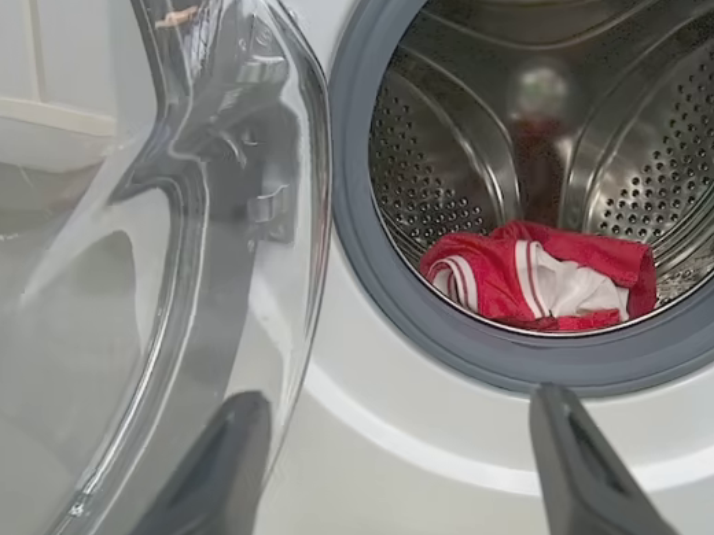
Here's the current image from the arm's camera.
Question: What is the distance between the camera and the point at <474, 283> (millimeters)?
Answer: around 515 millimetres

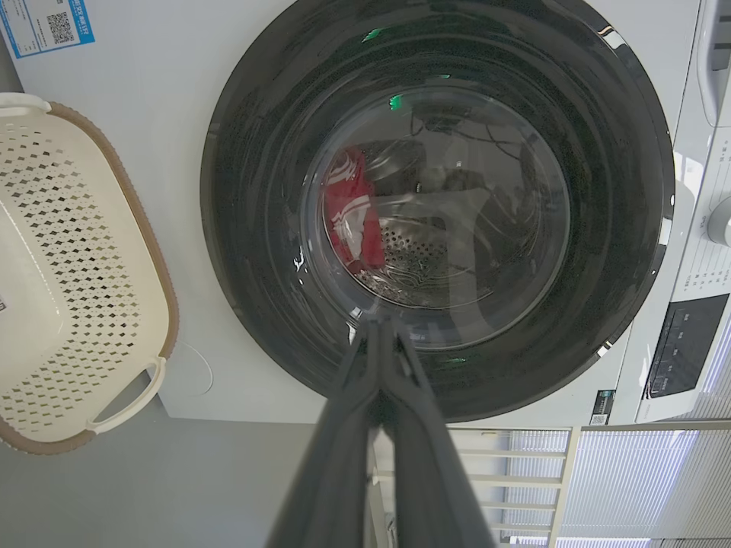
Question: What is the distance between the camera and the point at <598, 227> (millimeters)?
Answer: around 335 millimetres

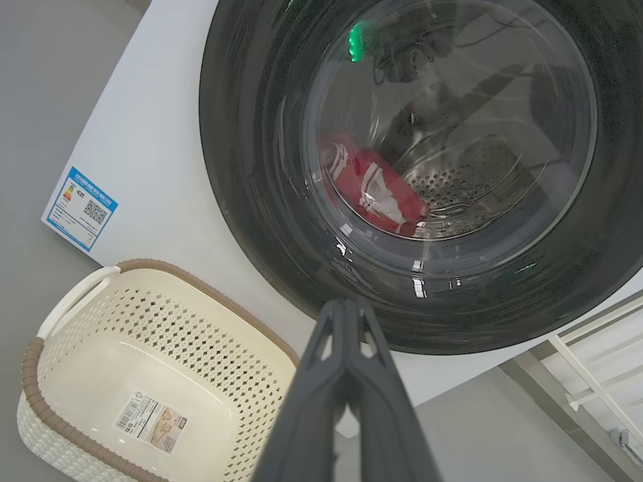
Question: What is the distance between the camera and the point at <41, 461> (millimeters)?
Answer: around 360 millimetres

